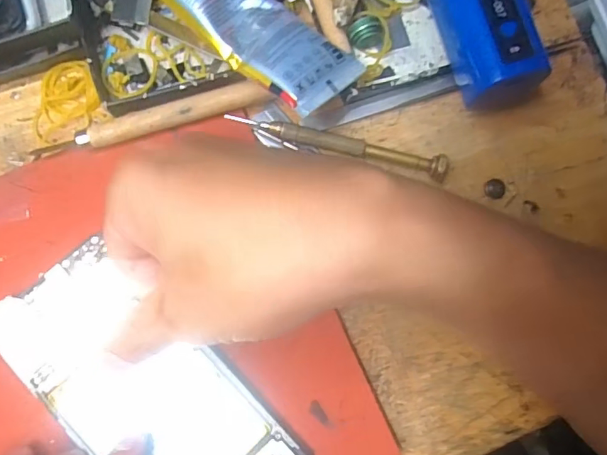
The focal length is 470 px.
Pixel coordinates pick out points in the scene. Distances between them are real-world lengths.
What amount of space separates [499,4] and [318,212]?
14.0cm

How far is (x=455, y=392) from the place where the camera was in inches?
9.25

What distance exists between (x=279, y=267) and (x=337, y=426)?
4.70 inches

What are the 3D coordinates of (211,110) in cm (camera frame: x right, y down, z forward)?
(-4.5, -5.7, 23.3)

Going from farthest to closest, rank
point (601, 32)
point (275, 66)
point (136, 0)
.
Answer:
point (601, 32)
point (136, 0)
point (275, 66)

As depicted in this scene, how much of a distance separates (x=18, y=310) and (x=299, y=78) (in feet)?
0.555

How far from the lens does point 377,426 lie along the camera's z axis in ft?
0.742

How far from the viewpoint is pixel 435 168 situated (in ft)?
0.781

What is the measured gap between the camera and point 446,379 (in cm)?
23.5

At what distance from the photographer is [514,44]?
20.4 centimetres

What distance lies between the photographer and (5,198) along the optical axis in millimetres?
233

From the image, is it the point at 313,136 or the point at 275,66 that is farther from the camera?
the point at 313,136

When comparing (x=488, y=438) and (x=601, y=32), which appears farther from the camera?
(x=601, y=32)

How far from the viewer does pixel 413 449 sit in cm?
23.1

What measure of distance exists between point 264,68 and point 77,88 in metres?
0.102

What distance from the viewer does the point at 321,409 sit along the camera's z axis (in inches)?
8.89

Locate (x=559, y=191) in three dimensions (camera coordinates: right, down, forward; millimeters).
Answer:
(135, -19, 250)

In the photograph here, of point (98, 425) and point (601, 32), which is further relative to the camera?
point (601, 32)

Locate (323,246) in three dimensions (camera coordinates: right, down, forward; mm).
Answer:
(6, 5, 139)

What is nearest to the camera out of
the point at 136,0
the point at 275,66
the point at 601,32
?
the point at 275,66

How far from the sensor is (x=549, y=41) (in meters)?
0.260

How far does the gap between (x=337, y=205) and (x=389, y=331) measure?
0.118 metres

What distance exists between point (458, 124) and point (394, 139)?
0.036 metres
